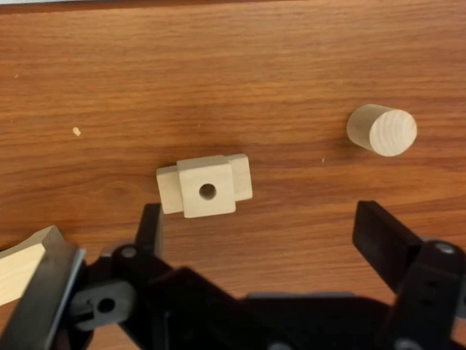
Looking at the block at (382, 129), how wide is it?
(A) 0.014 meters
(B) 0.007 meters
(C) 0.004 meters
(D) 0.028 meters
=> D
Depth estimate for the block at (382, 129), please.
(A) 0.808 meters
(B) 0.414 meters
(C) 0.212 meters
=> C
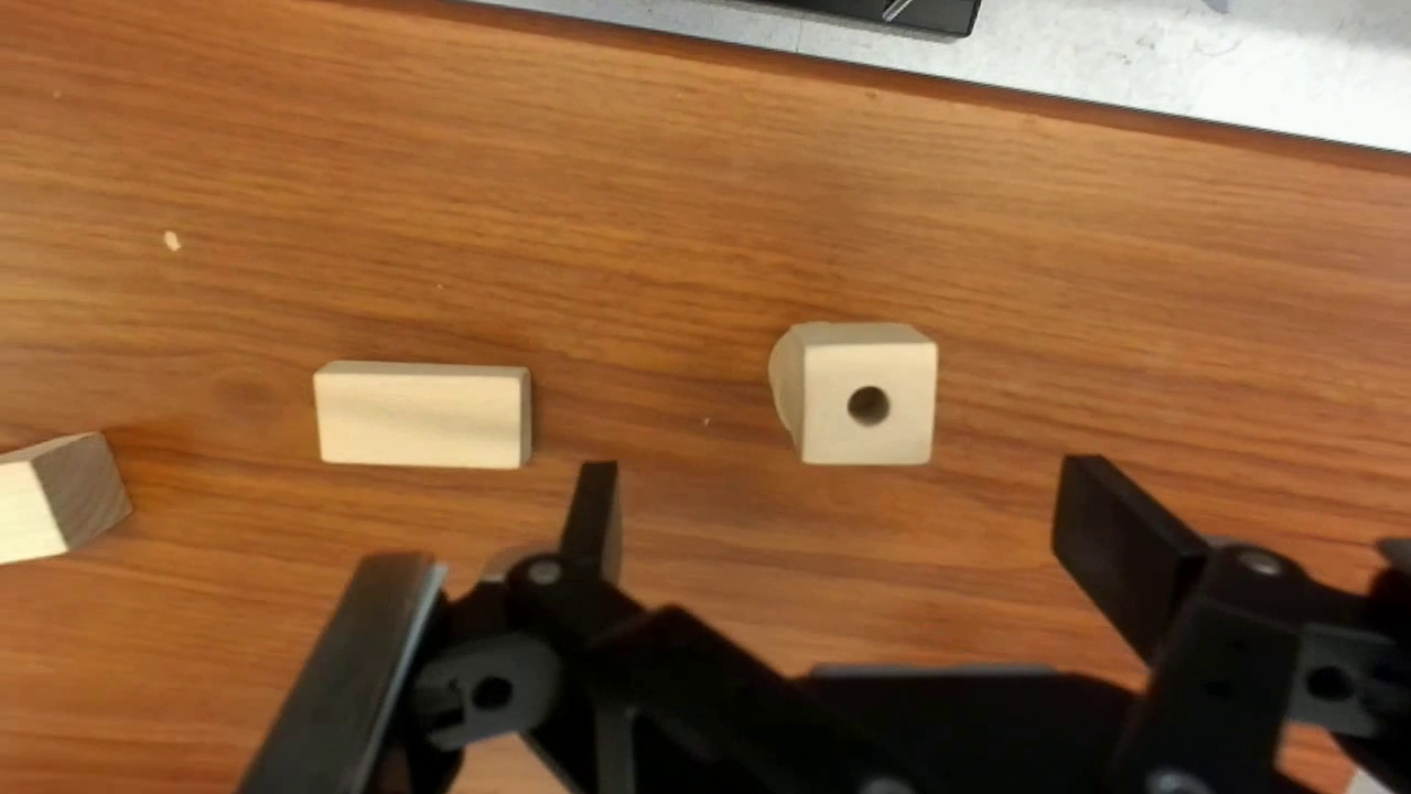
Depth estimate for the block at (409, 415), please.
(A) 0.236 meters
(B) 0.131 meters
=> A
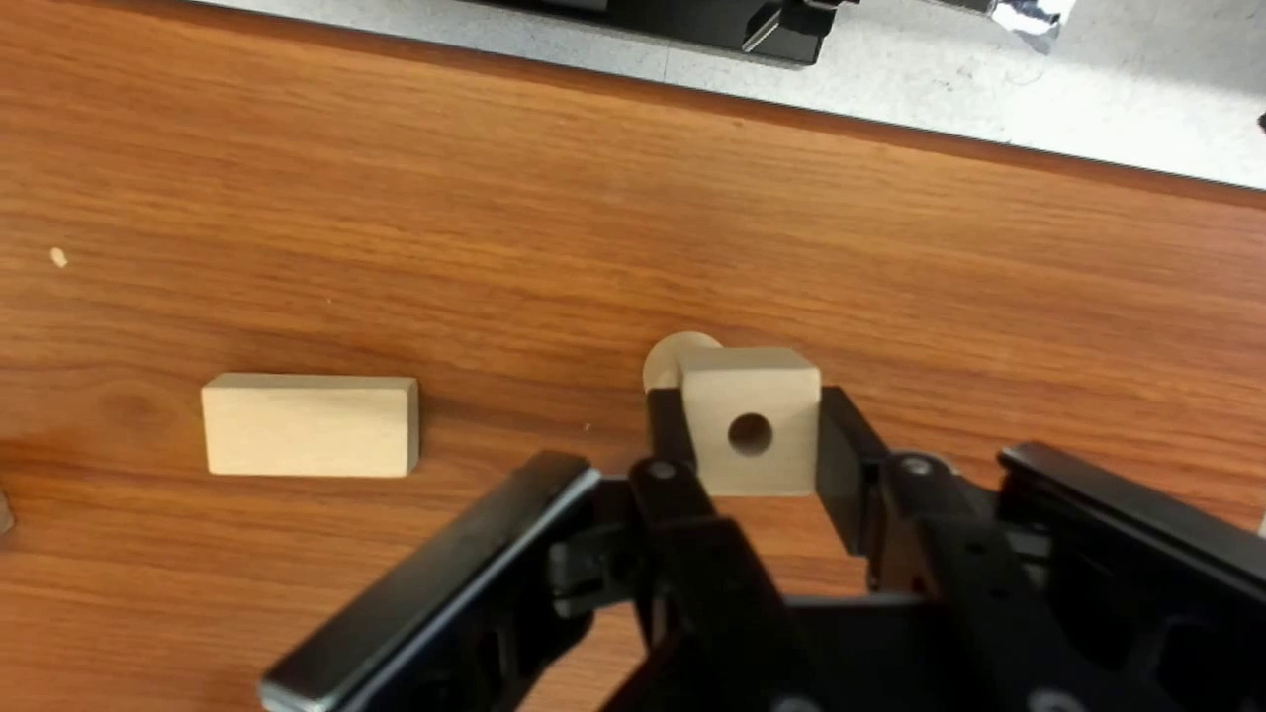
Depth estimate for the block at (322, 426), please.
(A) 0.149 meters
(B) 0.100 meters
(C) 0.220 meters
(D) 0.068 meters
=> C
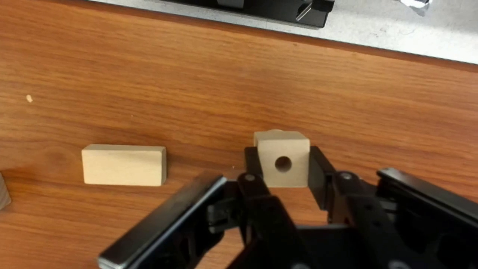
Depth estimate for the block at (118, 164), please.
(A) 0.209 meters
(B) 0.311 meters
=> A
